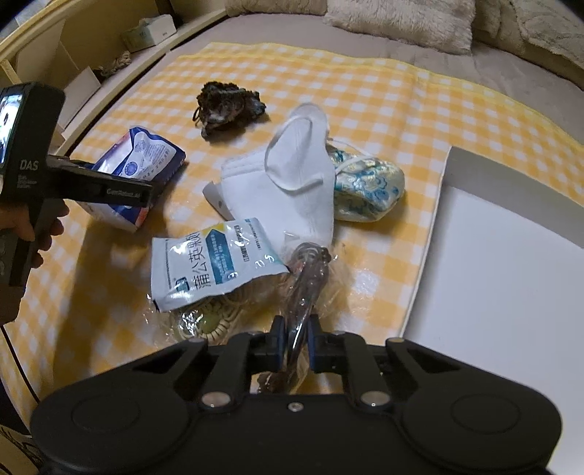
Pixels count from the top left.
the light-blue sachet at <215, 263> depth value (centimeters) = 18
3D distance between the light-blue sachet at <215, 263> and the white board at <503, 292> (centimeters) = 24
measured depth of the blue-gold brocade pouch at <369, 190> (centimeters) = 20
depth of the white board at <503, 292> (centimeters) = 18
